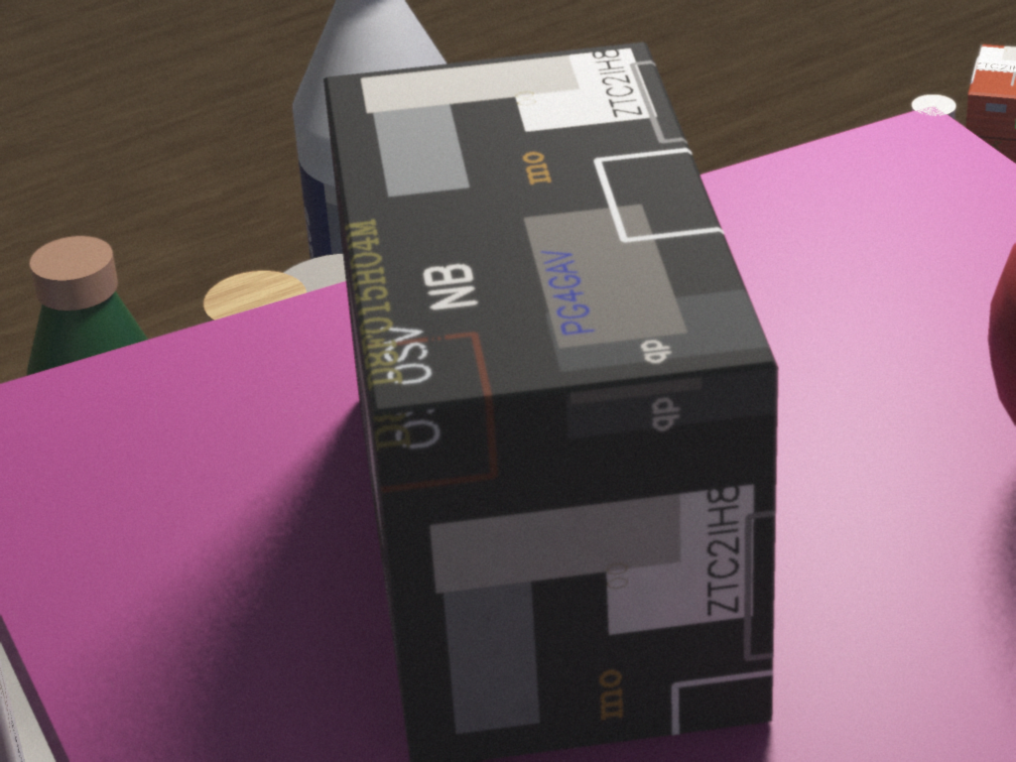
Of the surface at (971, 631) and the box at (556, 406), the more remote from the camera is the surface at (971, 631).
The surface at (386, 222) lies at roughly 40.0 cm from the camera.
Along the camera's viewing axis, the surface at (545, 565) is 37.6 cm out.
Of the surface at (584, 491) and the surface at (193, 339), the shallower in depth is the surface at (584, 491).
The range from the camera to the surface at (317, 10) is 295.8 cm.
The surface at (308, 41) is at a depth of 288.8 cm.
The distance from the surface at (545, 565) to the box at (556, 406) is 3.2 cm.
